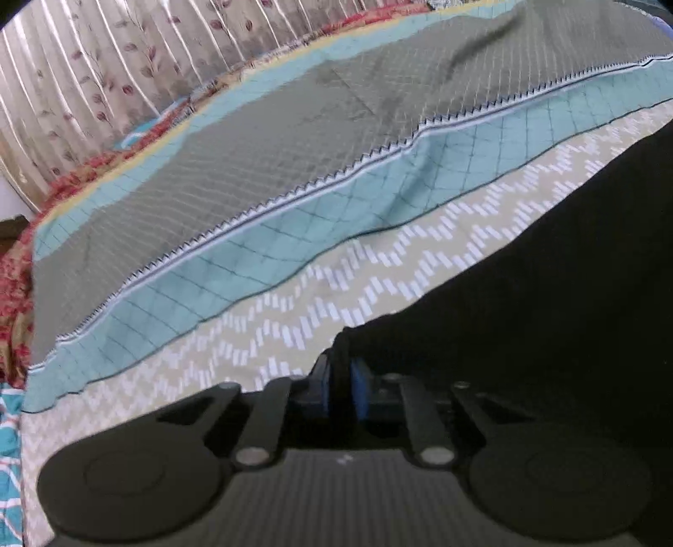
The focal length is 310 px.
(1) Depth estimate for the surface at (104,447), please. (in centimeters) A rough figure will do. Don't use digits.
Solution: five centimetres
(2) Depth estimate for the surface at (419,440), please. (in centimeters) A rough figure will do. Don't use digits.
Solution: seven centimetres
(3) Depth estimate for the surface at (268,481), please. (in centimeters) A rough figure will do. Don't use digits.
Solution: five centimetres
